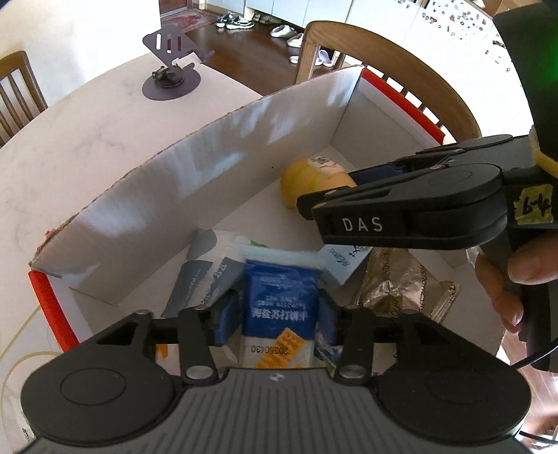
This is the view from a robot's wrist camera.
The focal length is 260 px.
distance from camera to the toy at (307,175) in inches? Round it. Digits only.
Answer: 7
The grey packet at (199,276) is how far from the camera in inches? Round it. Digits only.
Answer: 6
Does the silver foil packet at (401,290) fall at a range of less than 5.5 inches from the camera? Reply YES or NO.
Answer: NO
what is distance between the grey packet at (199,276) and the pale blue sachet at (345,258)
Use inches. Round it. Digits only.
Answer: 4
How much distance separates the camera from point (418,129) in inches? Round it. Digits only.
Answer: 7
Length of the straight line joining the toy at (307,175) and the silver foil packet at (401,290) in inches? Round it. Digits only.
Answer: 4
What's the range from the camera to point (271,229) in inches? Round it. Digits only.
Answer: 9
Tell me the distance between the white cardboard box at (209,175) and the blue soda biscuit packet at (281,297). Use inches. Round it. Digits only.
Answer: 3
